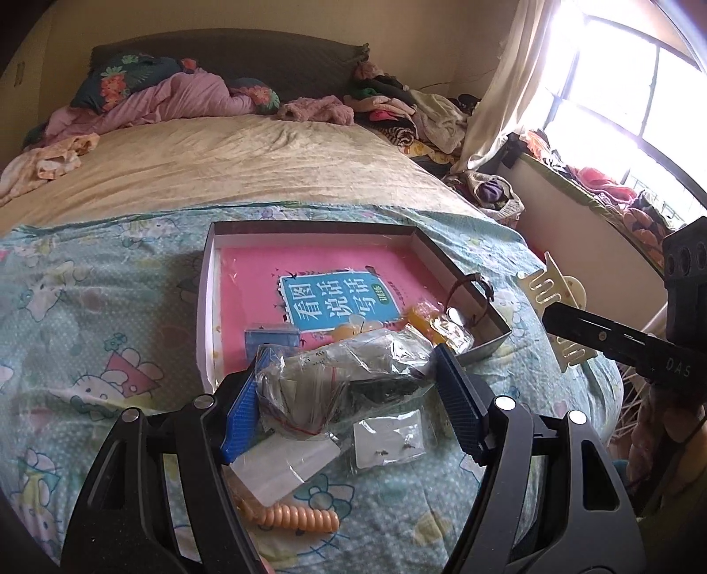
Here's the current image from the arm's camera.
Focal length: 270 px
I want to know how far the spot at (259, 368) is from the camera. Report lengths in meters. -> roughly 0.09 meters
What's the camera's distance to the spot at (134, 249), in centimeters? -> roughly 26 centimeters
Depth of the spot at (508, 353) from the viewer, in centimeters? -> roughly 29 centimeters
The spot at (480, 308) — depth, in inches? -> roughly 12 inches
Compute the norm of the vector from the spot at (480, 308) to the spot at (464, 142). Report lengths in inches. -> roughly 65 inches
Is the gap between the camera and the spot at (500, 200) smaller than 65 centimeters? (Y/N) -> N
